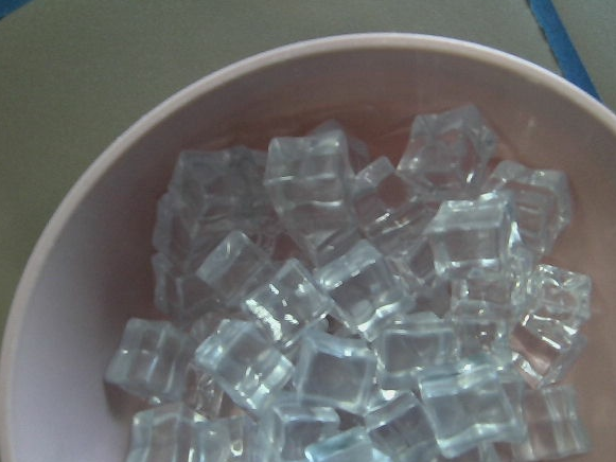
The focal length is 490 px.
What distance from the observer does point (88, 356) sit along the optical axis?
159 mm

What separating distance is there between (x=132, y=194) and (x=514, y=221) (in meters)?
0.118

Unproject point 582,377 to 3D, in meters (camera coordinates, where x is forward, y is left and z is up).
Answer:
(0.180, -0.100, -0.054)

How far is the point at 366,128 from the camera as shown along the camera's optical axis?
0.159 metres

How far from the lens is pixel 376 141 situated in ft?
0.537

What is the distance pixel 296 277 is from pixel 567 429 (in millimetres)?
112

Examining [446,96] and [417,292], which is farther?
[417,292]

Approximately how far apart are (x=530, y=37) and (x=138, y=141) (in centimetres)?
18.7

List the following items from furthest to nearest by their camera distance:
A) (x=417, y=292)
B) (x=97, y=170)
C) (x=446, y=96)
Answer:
(x=417, y=292), (x=446, y=96), (x=97, y=170)

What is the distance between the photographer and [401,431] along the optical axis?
0.164 meters

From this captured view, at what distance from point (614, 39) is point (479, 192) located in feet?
0.435

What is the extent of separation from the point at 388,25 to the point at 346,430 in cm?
16.9

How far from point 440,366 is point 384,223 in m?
0.052

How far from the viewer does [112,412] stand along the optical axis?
0.171 m

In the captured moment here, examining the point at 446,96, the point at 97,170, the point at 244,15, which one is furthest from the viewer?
the point at 244,15

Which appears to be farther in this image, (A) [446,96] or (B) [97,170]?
(A) [446,96]

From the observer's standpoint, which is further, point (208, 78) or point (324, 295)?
point (324, 295)

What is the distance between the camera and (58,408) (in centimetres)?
14.4

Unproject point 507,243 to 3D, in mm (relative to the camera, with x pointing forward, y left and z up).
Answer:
(155, -62, -4)

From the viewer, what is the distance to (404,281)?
164 millimetres

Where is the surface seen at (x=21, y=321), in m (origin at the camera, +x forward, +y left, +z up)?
(0.122, 0.072, -0.023)

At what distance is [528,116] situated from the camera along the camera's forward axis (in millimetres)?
139

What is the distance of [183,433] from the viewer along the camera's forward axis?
0.572 feet
